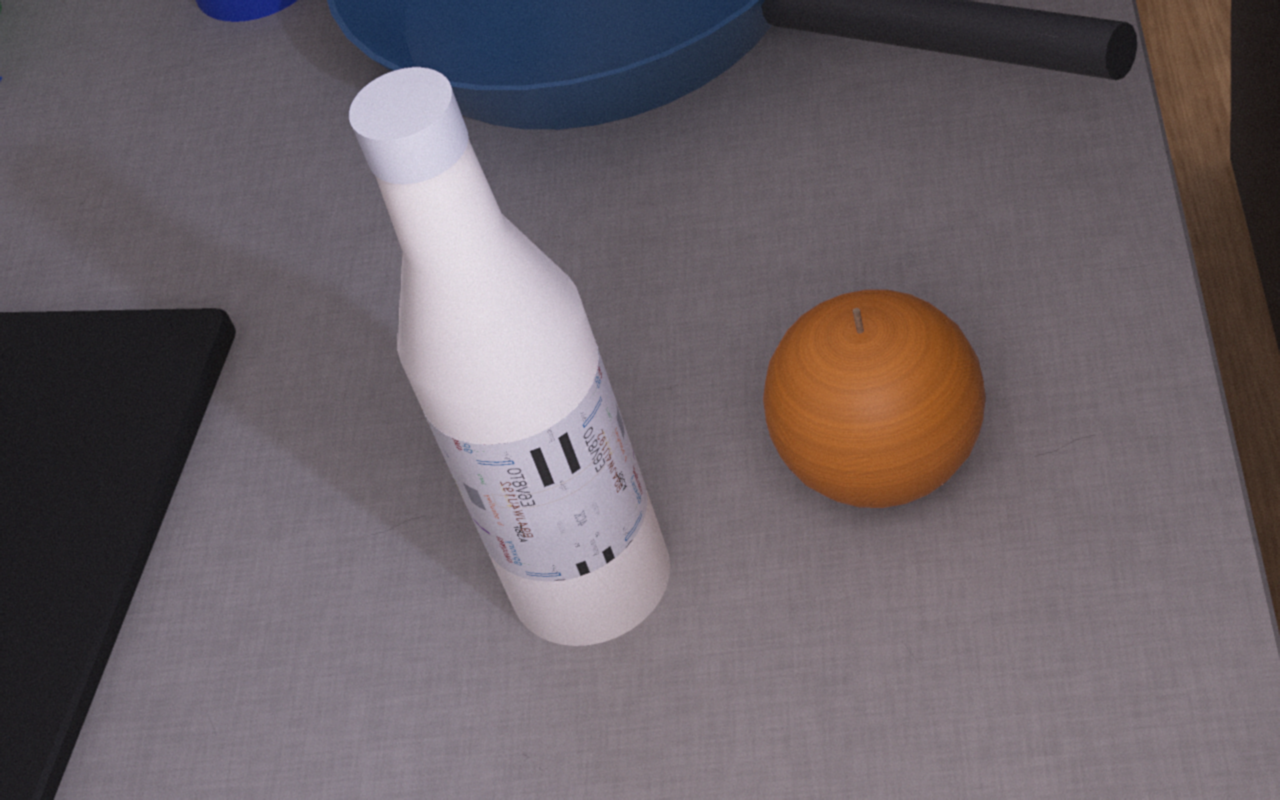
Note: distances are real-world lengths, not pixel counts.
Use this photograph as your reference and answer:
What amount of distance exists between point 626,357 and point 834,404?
143mm

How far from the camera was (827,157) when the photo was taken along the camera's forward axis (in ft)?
2.808

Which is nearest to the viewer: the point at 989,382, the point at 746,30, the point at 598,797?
the point at 598,797

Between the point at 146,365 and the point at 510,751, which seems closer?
the point at 510,751

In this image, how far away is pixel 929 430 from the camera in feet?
2.243

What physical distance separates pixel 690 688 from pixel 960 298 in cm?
19.7

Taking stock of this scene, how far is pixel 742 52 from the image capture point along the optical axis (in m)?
0.904

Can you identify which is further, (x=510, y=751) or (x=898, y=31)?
(x=898, y=31)

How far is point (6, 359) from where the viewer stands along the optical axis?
866 mm

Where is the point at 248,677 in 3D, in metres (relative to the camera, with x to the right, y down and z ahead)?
(-0.144, 0.102, 0.743)

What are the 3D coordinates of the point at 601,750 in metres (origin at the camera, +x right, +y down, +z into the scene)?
(-0.013, 0.119, 0.690)

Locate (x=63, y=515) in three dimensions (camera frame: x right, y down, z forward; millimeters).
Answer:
(-228, 46, 799)

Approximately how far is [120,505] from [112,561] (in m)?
0.028

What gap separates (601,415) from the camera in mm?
653

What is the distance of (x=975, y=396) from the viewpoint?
2.286 ft

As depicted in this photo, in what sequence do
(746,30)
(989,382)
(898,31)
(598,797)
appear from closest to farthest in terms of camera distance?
(598,797)
(989,382)
(898,31)
(746,30)

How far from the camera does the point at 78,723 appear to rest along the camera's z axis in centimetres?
74.0

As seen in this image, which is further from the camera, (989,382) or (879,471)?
(989,382)

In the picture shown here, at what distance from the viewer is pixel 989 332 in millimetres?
774

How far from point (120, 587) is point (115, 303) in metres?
0.171

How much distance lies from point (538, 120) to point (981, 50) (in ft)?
0.671

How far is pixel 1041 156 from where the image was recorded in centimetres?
82.9

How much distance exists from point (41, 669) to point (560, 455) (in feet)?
0.780
